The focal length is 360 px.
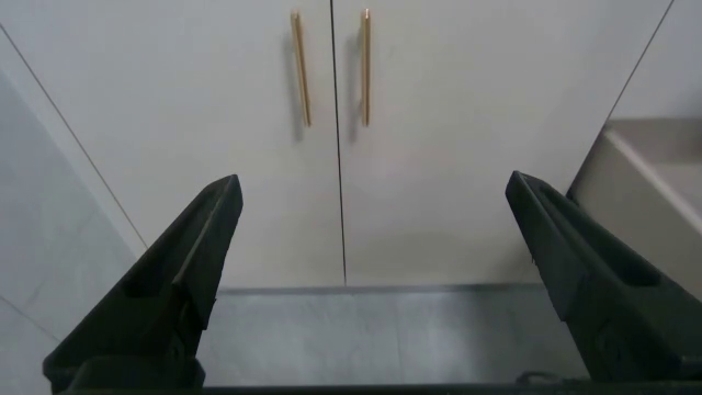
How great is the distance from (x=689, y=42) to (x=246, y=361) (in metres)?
0.956

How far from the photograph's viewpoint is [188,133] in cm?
52.5

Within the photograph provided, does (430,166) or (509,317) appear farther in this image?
(509,317)

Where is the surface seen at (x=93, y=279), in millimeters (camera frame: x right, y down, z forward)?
(-447, 136, 620)

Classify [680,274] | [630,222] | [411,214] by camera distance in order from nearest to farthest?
[680,274]
[630,222]
[411,214]

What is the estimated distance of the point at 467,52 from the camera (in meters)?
0.457

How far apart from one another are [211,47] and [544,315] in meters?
0.927

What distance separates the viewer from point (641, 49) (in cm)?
46.3

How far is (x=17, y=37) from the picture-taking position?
42.1cm

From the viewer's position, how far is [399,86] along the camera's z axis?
19.18 inches

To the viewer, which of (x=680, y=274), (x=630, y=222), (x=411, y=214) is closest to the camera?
(x=680, y=274)

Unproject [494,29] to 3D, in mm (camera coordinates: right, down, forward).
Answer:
(177, -212, 437)

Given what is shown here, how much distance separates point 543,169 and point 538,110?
0.410 feet

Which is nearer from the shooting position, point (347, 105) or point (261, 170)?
point (347, 105)

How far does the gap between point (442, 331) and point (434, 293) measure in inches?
4.14

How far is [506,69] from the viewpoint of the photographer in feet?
1.561

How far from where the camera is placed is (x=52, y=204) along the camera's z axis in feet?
1.742

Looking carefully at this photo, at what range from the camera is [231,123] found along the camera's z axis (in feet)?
1.700

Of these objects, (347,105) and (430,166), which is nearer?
(347,105)

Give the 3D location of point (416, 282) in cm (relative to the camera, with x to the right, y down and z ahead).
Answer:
(15.5, 18.8, 83.4)

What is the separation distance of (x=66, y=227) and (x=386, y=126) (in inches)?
20.60

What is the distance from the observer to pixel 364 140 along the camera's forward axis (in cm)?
55.1

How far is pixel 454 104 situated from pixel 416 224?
257 mm
